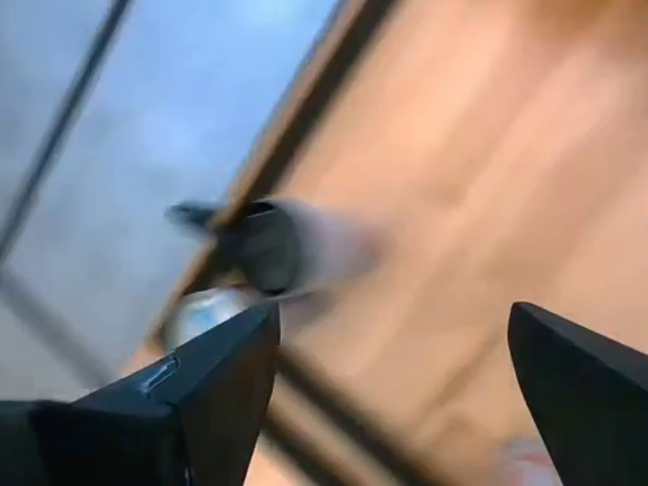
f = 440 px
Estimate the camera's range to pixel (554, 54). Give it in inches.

13.0

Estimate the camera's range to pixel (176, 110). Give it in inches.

57.3

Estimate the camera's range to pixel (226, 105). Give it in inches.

54.9

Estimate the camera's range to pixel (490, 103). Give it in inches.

13.6

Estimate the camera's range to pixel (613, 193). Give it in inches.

12.5

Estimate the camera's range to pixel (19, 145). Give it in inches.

66.6

